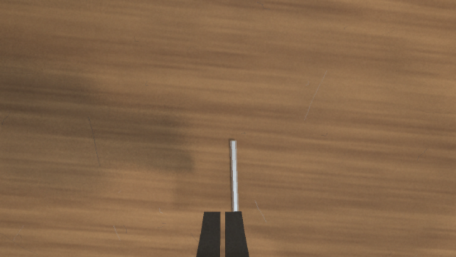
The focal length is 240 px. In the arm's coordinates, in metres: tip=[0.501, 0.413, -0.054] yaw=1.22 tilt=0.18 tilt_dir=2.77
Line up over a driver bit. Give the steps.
Driver bit: pixel (234, 175)
Spot straight below the gripper: (222, 186)
Gap right in the picture ≈ 0.007 m
Gap up in the picture ≈ 0.007 m
Picture right, in the arm's axes = (cos(yaw), sin(yaw)) = (cos(1.22), sin(1.22)) = (0.344, 0.939)
Picture up, in the arm's axes = (-sin(yaw), cos(yaw)) = (-0.939, 0.344)
Move = gap right * picture right + gap up * picture up = 0.007 * (0.344, 0.939) + 0.007 * (-0.939, 0.344) = (-0.004, 0.009) m
New position = tip + move = (0.501, 0.413) + (-0.004, 0.009) = (0.497, 0.422) m
Distance to move = sqrt((-0.004)^2 + 0.009^2) = 0.010 m
Lined up already (within 0.02 m)? 0.010 < 0.02, so yes
